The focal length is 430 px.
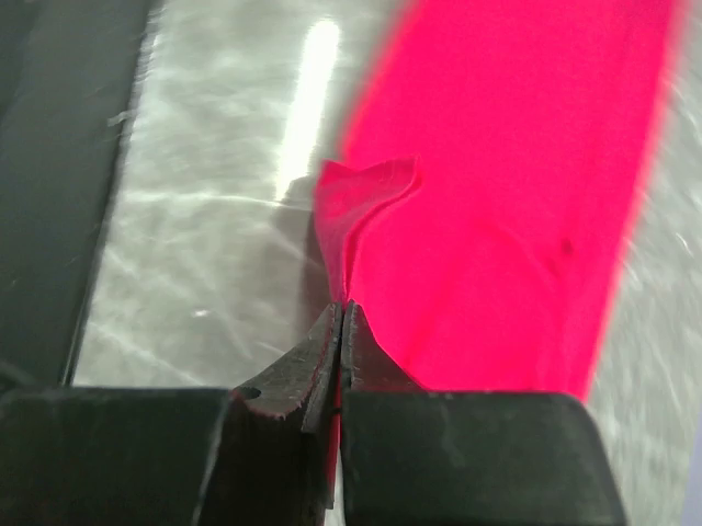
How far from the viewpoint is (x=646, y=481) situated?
524 mm

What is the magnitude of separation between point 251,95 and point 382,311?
206 mm

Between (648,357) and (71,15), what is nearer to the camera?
(71,15)

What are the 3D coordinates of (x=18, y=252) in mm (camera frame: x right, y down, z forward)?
(-224, -5, 280)

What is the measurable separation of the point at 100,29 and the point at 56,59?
36 millimetres

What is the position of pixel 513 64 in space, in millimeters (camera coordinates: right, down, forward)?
(152, -194, 422)

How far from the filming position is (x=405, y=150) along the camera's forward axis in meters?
0.381

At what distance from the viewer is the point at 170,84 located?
0.311m

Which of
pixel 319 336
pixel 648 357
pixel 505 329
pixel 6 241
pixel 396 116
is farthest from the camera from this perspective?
pixel 648 357

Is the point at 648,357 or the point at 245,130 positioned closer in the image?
the point at 245,130

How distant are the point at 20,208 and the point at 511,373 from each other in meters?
0.427

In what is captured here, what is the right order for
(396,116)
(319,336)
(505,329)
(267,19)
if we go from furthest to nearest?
(505,329)
(396,116)
(267,19)
(319,336)

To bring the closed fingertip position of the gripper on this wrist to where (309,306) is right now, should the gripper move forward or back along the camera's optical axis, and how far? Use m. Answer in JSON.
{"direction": "forward", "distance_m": 0.207}

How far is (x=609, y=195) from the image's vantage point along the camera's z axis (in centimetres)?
46.6

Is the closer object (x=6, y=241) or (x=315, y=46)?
(x=6, y=241)

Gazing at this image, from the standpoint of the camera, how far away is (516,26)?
0.421 m

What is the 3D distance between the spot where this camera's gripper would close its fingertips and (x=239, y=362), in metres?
0.216

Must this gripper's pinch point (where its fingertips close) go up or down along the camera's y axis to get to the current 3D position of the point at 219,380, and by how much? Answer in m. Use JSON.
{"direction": "down", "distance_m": 0.074}

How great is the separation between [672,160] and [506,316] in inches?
12.24

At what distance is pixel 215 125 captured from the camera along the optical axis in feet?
1.062

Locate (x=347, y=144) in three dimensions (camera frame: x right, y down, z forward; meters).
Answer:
(-0.010, -0.098, 0.362)

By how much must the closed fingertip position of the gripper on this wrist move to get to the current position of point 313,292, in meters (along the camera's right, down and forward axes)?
(-0.033, 0.007, 0.207)

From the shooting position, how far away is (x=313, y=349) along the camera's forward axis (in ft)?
0.332

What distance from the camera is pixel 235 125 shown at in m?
0.329

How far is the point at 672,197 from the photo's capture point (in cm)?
52.2

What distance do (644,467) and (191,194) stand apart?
0.597 meters

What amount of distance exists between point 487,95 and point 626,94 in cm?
18.9
